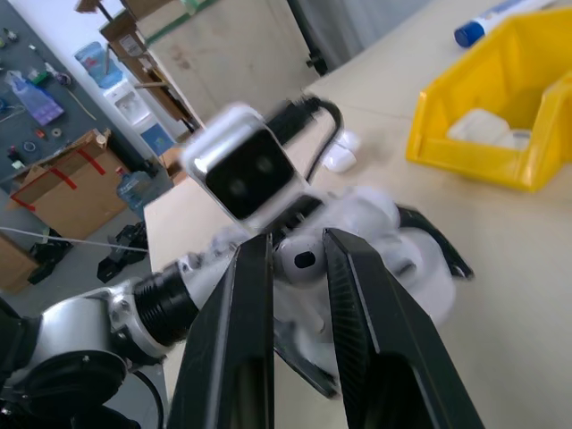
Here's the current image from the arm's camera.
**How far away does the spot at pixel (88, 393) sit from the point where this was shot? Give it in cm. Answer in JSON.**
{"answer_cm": 25.3}

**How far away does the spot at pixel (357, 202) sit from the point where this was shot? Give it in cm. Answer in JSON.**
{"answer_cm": 13.7}

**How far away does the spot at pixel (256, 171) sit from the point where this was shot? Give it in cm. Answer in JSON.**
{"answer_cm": 18.0}

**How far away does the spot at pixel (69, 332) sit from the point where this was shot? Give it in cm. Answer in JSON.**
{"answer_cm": 24.9}

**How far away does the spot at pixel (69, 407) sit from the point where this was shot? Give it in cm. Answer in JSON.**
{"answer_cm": 25.6}

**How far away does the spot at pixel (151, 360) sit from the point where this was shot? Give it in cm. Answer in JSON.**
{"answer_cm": 27.1}

